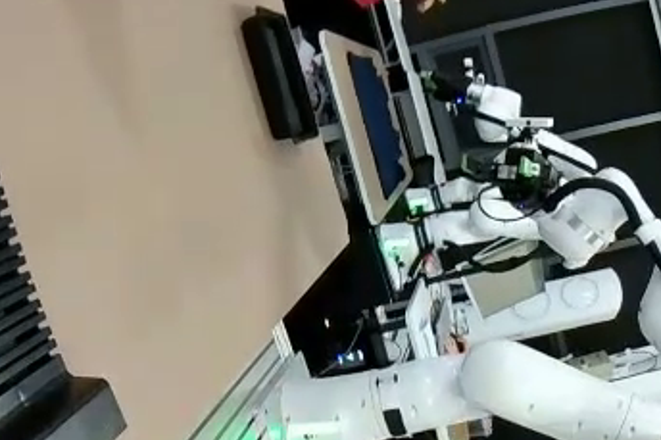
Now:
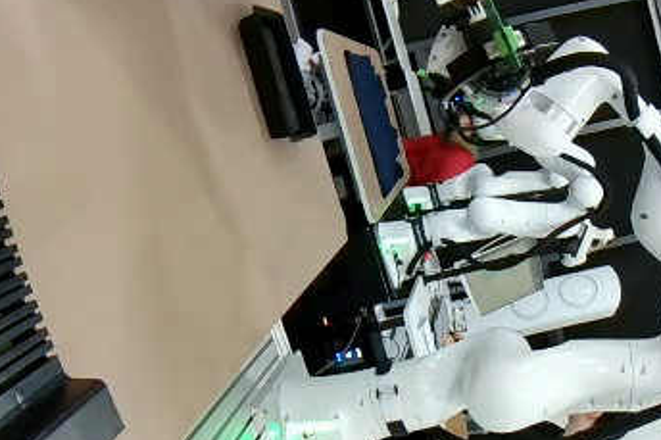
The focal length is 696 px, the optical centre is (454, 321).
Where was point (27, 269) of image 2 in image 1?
[30, 269]
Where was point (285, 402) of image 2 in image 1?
[286, 403]
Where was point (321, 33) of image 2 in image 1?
[324, 35]
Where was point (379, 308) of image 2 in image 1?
[381, 310]
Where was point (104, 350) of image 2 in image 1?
[108, 350]
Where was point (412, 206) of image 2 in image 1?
[413, 208]
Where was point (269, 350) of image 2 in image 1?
[271, 352]
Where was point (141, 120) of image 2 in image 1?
[144, 120]
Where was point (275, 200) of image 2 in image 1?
[278, 201]
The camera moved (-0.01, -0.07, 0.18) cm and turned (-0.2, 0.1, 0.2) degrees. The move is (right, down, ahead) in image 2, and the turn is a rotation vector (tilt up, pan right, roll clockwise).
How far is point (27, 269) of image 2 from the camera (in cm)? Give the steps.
Match in image 1: (30, 269)
Lens distortion: too large to triangulate
Depth ~ 34.4 cm
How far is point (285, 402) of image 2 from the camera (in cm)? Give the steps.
Match in image 1: (286, 403)
Lens distortion: small
Without the rotation = (286, 403) rotated by (0.2, -0.1, -0.2) degrees = (285, 401)
Shift in y = 401 - 402 = -1 px, too small to triangulate
Depth ~ 101.4 cm
